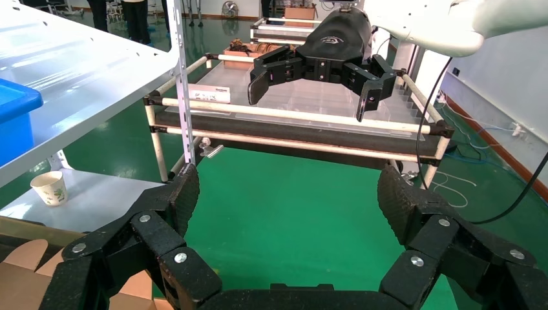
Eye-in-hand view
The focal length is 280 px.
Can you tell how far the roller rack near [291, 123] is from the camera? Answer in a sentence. The range from the camera to the roller rack near [291, 123] is 107.5 cm.
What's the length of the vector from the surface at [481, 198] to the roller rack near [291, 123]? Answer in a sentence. The vector from the surface at [481, 198] to the roller rack near [291, 123] has a length of 177.7 cm.
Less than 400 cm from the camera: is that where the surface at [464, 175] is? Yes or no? Yes.
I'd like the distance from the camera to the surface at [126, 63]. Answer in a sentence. The estimated depth of the surface at [126, 63] from the camera is 61.0 cm.
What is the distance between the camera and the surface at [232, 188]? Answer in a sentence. The depth of the surface at [232, 188] is 69.6 cm.
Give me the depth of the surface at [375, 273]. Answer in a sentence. The estimated depth of the surface at [375, 273] from the camera is 52.3 cm.
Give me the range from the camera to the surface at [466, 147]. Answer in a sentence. The surface at [466, 147] has a depth from the camera of 261.9 cm.
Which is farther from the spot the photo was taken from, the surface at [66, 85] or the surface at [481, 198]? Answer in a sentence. Ranking the surface at [66, 85] and the surface at [481, 198] by depth, the farther comes out as the surface at [481, 198].
